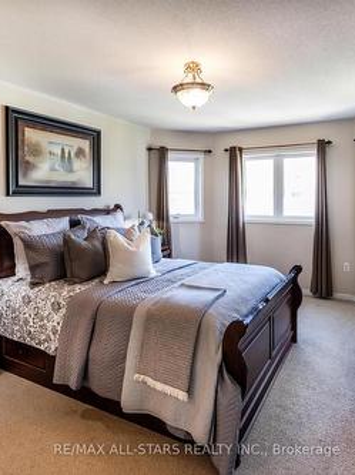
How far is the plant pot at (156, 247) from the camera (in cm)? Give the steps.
Edges: (155, 235), (156, 263)
True span ≈ 29.3 cm
Apparent span = √((156 - 155)² + (263 - 235)²) = 28 px
Focal length ≈ 340 px
Depth = focal length · true span / apparent span = 340 · 29.3 / 28 = 355.8 cm
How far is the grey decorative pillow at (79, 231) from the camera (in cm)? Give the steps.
Edges: (67, 232), (96, 227)
True span ≈ 28.3 cm
Apparent span = √((96 - 67)² + (232 - 227)²) = 29 px
Depth = focal length · true span / apparent span = 340 · 28.3 / 29 = 331.8 cm
